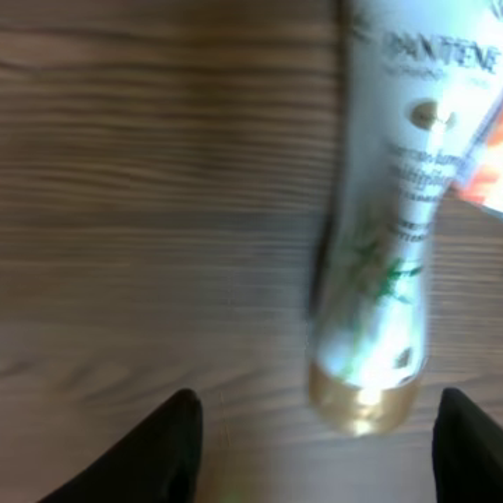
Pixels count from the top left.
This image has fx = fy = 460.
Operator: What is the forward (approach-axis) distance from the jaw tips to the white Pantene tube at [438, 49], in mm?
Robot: 69 millimeters.
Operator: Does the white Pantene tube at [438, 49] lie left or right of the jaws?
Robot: Right.
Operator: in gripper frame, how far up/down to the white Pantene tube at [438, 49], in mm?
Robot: Up: 67 millimeters.
